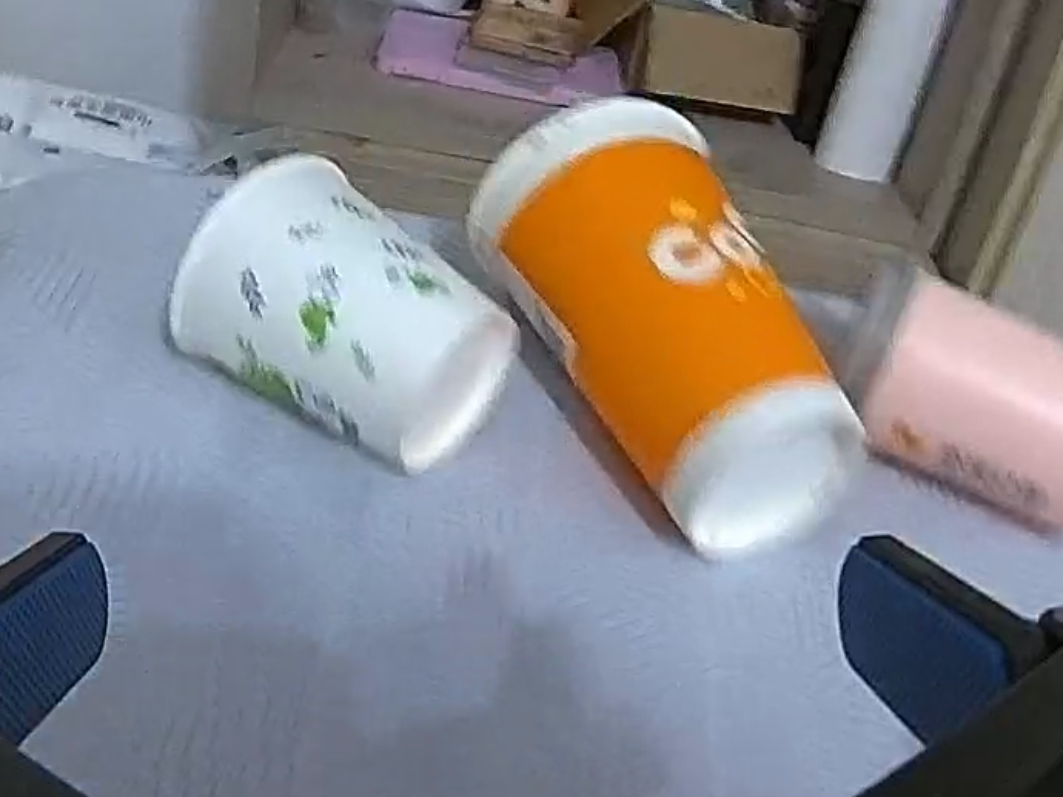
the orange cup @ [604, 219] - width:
68 mm.
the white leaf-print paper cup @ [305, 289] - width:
60 mm.
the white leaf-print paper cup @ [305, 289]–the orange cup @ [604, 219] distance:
96 mm.
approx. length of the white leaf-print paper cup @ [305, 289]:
101 mm.
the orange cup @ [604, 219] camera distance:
350 mm.
